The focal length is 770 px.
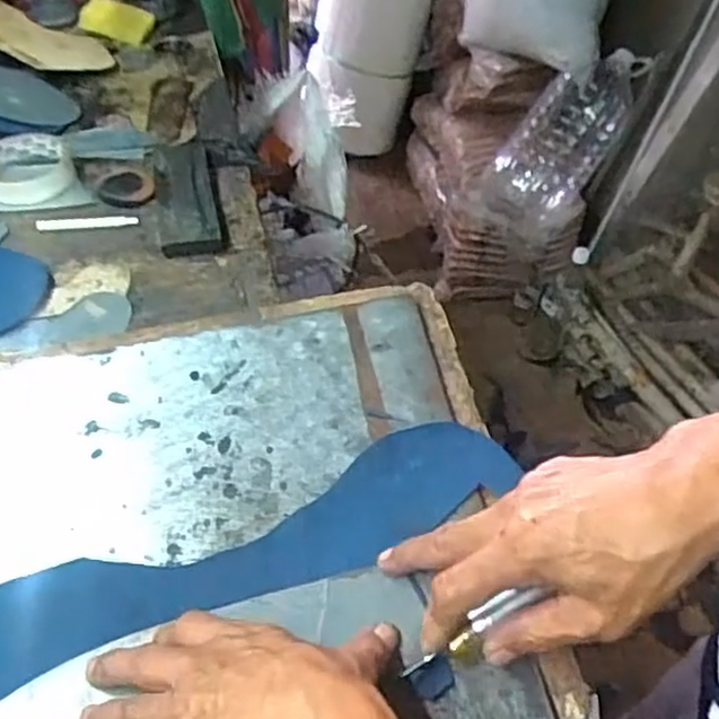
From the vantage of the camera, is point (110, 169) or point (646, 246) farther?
point (646, 246)

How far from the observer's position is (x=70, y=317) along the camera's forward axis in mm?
595

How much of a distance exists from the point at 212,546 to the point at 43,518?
10.8 cm

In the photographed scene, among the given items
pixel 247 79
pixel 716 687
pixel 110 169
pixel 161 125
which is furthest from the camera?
pixel 247 79

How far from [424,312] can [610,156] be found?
4.381ft

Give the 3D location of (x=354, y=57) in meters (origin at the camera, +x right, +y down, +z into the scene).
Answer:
(-0.013, -0.813, 2.060)

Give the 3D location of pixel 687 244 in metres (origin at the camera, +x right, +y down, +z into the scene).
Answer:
(0.741, -0.261, 1.770)

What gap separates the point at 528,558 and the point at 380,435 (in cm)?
16.1

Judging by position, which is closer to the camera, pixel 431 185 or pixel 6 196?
pixel 6 196

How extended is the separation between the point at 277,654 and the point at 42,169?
0.584m

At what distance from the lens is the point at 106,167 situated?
29.08 inches

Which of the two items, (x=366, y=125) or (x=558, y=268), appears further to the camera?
(x=366, y=125)

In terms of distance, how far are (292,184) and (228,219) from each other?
0.517m

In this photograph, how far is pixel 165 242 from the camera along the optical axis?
63.6 centimetres

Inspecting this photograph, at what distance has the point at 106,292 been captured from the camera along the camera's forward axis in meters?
0.611

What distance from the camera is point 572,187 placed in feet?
5.685

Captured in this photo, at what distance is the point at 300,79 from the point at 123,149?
0.378 metres

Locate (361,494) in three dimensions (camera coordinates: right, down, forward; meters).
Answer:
(0.001, 0.081, 0.457)

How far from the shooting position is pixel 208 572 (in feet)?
1.412

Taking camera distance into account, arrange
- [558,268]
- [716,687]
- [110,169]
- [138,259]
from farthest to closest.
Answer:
[558,268] > [110,169] > [138,259] > [716,687]

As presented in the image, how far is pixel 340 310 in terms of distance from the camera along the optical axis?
1.808 feet

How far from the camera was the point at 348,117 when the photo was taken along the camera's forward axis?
1.052 meters

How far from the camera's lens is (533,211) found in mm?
1721
